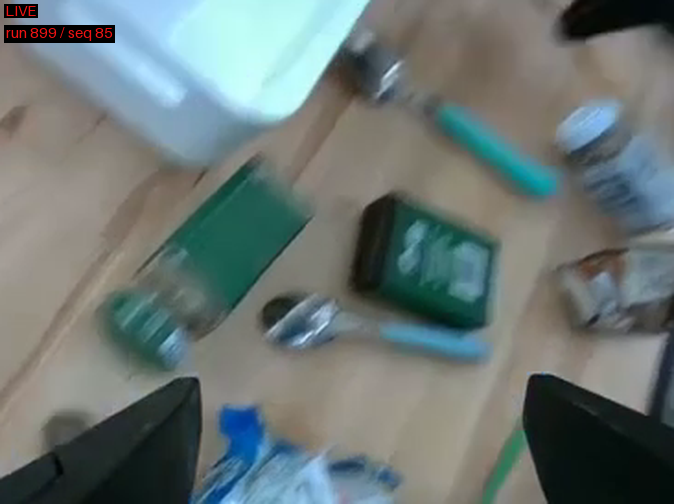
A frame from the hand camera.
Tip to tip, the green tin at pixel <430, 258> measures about 8.7cm.
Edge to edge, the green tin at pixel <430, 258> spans 6.1cm.
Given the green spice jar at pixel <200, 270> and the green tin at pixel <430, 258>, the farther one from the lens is the green tin.
